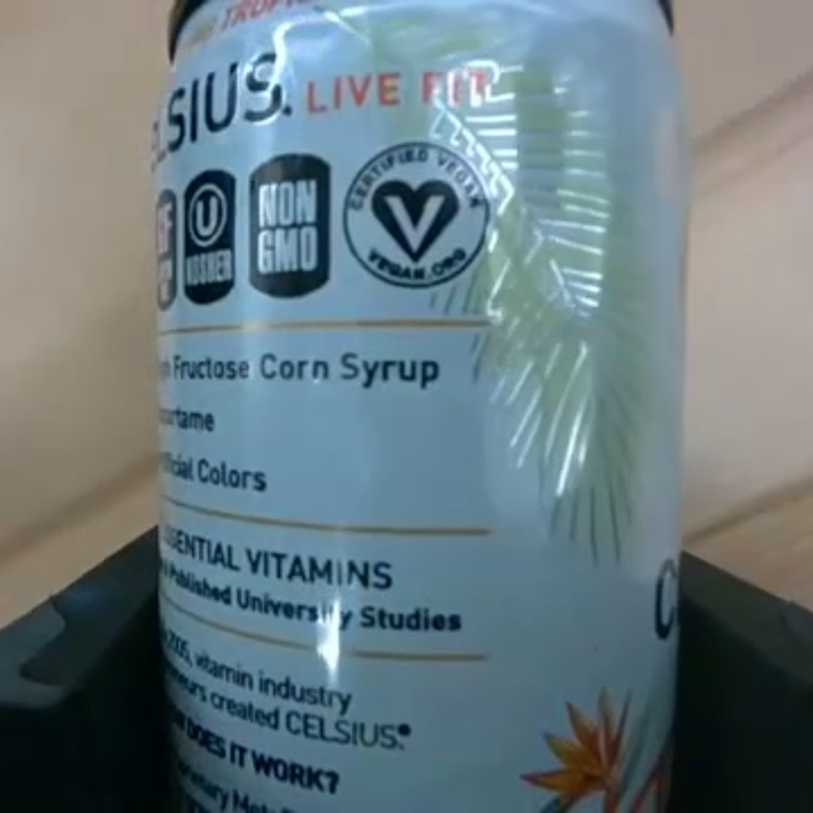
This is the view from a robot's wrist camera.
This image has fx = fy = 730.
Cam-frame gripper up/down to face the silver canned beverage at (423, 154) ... Up.
